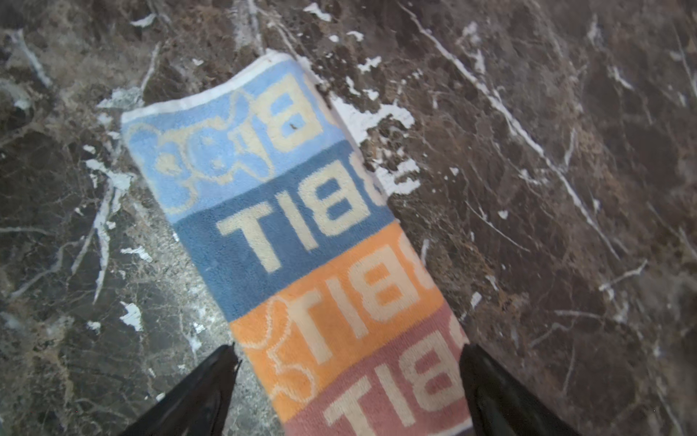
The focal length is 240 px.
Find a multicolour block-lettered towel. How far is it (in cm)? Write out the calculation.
Position in the image: (301, 226)
Opposite edges: (223, 312), (393, 217)
Size in the image = sqrt((393 - 223)**2 + (312 - 217)**2) = 195 px
True size ~ 11.8 cm
Depth = focal length * true size / size in the image = 240 * 11.8 / 195 = 14.5 cm
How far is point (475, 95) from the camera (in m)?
0.205
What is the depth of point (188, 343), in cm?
16.3
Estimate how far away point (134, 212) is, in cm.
16.5
